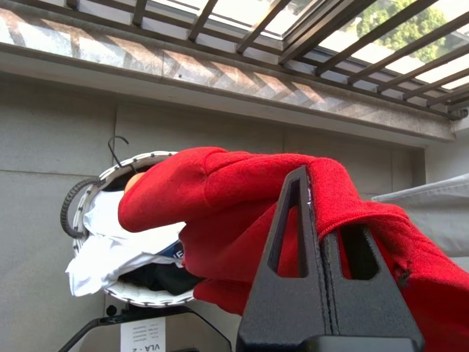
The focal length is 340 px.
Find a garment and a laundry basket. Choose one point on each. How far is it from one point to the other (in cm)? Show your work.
Garment: pixel (117, 251), depth ≈ 73.5 cm
Laundry basket: pixel (130, 292), depth ≈ 77.5 cm
Difference across the image ≈ 10.4 cm
Depth difference = 77.5 − 73.5 = 4.0 cm
Distance = √(difference across the image² + depth difference²) = √(10.4² + 4.0²) = 11.1 cm
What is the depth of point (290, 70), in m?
1.031
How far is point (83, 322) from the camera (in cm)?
100.4
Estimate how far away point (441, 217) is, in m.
0.830
